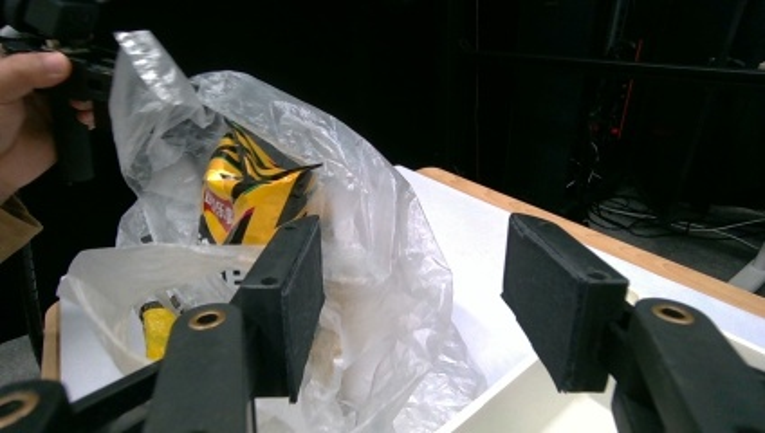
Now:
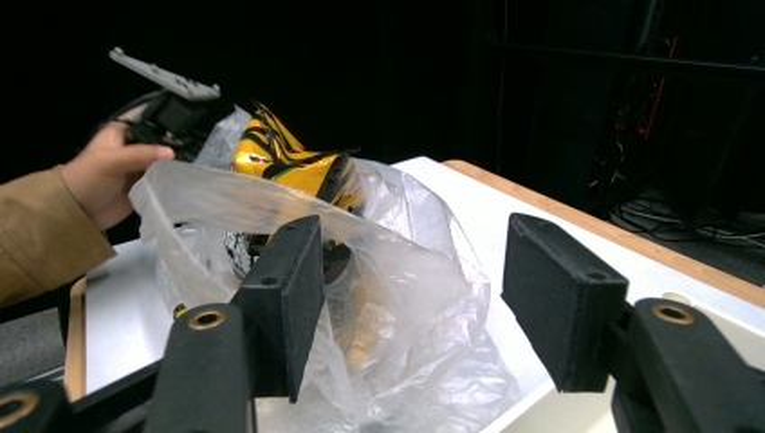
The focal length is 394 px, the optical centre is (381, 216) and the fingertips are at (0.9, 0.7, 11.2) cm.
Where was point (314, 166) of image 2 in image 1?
[279, 183]
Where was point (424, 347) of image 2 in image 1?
[397, 347]
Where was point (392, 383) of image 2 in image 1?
[366, 385]
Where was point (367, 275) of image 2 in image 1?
[339, 282]
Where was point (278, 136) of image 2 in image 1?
[250, 153]
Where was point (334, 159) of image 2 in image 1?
[298, 175]
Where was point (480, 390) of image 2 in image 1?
[452, 391]
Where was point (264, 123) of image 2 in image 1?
[235, 141]
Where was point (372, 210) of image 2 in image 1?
[341, 219]
